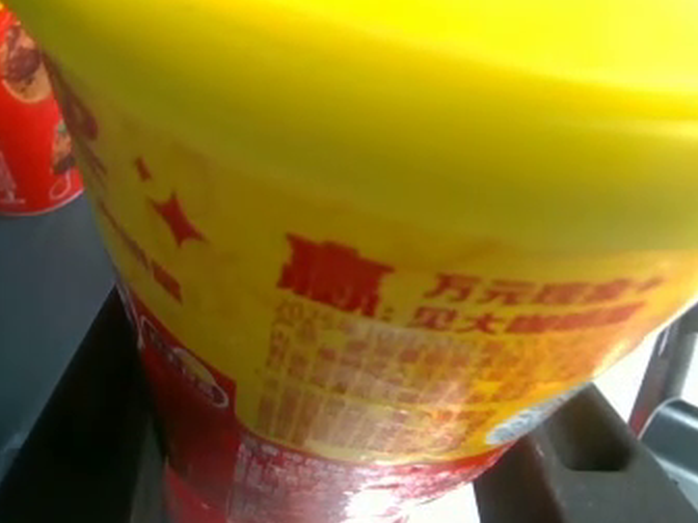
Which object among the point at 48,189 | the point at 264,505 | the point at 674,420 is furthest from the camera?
the point at 674,420

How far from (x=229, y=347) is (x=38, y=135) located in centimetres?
23.7

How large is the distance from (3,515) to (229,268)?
0.04 m

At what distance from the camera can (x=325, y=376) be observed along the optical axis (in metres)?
0.06

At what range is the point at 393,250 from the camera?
0.05m

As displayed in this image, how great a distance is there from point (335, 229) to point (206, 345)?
24 millimetres

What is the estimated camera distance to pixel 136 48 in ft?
0.12

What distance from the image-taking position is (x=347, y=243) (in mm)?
46

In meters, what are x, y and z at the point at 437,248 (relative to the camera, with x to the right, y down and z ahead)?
(0.005, -0.001, 0.045)

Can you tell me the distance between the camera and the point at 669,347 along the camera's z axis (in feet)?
1.50

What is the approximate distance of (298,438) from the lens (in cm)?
7.1

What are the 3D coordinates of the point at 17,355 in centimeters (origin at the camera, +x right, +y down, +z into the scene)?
(-12.9, 3.7, 24.9)

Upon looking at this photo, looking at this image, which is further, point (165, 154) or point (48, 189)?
point (48, 189)

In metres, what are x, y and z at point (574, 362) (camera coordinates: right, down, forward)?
(0.019, 0.009, 0.060)

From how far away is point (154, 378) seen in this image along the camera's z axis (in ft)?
0.26

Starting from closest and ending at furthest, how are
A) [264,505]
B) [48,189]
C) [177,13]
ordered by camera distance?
[177,13], [264,505], [48,189]

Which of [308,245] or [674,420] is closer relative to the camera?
[308,245]

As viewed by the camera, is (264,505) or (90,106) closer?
(90,106)

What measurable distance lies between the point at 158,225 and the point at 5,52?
21.5cm

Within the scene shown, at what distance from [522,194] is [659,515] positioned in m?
0.06

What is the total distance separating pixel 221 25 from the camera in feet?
0.12

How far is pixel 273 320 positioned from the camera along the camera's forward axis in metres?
0.06
